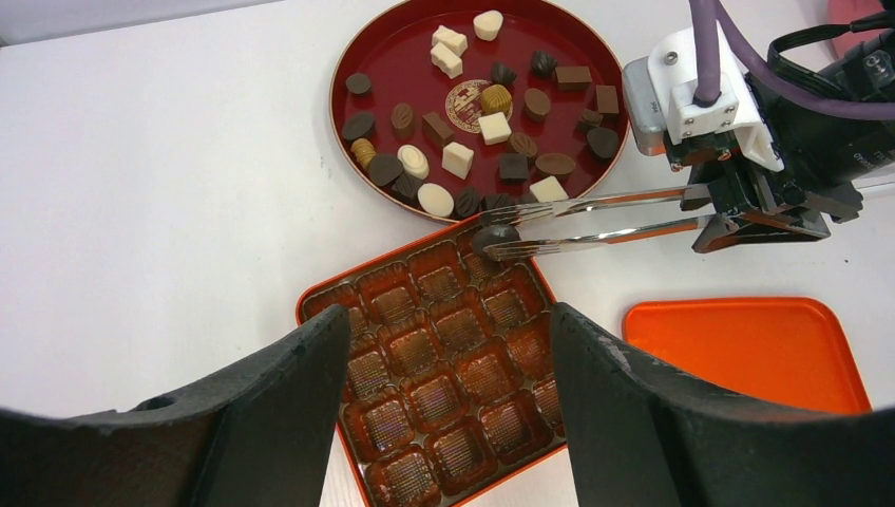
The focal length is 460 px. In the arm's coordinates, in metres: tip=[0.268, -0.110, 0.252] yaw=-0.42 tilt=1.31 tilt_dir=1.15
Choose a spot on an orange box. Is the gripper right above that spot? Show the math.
Orange box: at (443, 360)
Where the gripper would land: (452, 394)
Error right in the picture: about -0.007 m
Error up in the picture: about 0.025 m
Picture right, in the arm's axes = (cos(yaw), sin(yaw)) = (cos(-0.42), sin(-0.42)) = (0.913, -0.408)
Picture up, in the arm's axes = (-sin(yaw), cos(yaw)) = (0.408, 0.913)
Move = error right * picture right + error up * picture up = -0.007 * (0.913, -0.408) + 0.025 * (0.408, 0.913) = (0.004, 0.026) m
Goal = tip + move = (0.268, -0.110) + (0.004, 0.026) = (0.272, -0.084) m
Distance to move = sqrt(0.004^2 + 0.026^2) = 0.026 m
Lined up (within 0.02 m)? 0.026 >= 0.02, so no
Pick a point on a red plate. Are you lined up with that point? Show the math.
Red plate: at (401, 54)
Where the gripper would land: (452, 394)
Error right in the picture: about -0.055 m
Error up in the picture: about 0.363 m
Picture right, in the arm's axes = (cos(yaw), sin(yaw)) = (cos(-0.42), sin(-0.42)) = (0.913, -0.408)
Picture up, in the arm's axes = (-sin(yaw), cos(yaw)) = (0.408, 0.913)
Move = error right * picture right + error up * picture up = -0.055 * (0.913, -0.408) + 0.363 * (0.408, 0.913) = (0.098, 0.354) m
Goal = tip + move = (0.268, -0.110) + (0.098, 0.354) = (0.366, 0.244) m
Distance to move = sqrt(0.098^2 + 0.354^2) = 0.367 m
Lined up (within 0.02 m)? 0.367 >= 0.02, so no
